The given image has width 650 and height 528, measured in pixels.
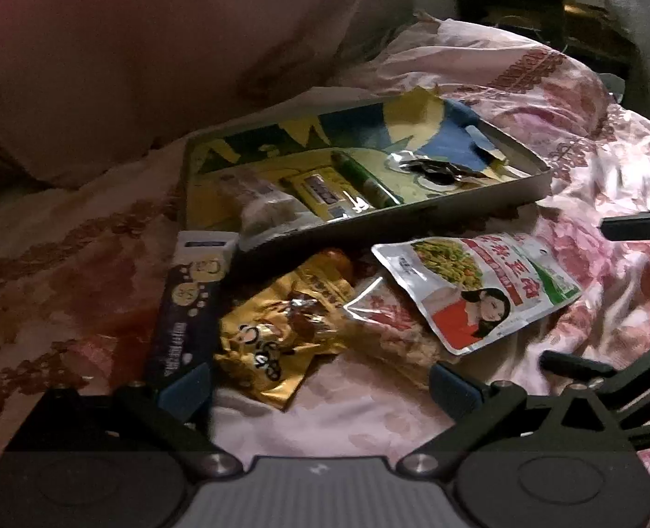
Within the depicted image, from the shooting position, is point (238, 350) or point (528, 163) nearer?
point (238, 350)

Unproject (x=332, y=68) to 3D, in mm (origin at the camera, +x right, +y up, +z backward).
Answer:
(16, 422, -656)

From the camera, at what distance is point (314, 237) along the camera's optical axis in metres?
0.24

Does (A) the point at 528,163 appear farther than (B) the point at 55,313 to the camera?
Yes

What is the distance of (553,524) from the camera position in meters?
0.03

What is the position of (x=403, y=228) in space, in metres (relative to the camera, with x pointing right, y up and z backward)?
(0.062, 0.028, -0.266)

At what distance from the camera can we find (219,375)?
0.18m

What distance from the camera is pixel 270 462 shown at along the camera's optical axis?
0.06m

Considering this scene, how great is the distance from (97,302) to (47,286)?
0.262 ft

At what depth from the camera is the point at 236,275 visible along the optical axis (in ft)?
0.74

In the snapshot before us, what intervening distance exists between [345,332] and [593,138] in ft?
1.83

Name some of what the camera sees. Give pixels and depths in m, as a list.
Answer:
- dark blue stick pack [188,310]: 0.184 m
- floral bedspread [61,255]: 0.285 m
- metal tray [520,192]: 0.285 m
- yellow foil pouch [269,343]: 0.189 m
- silver pouch [478,292]: 0.202 m
- big pink pillow [130,51]: 0.462 m

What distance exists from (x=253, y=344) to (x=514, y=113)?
451 mm

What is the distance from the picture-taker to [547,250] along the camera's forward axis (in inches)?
9.83

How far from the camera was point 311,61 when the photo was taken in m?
0.59

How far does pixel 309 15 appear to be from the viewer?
54.3 centimetres

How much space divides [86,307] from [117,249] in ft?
0.23

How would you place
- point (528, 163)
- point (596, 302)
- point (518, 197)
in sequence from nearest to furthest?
point (596, 302)
point (518, 197)
point (528, 163)
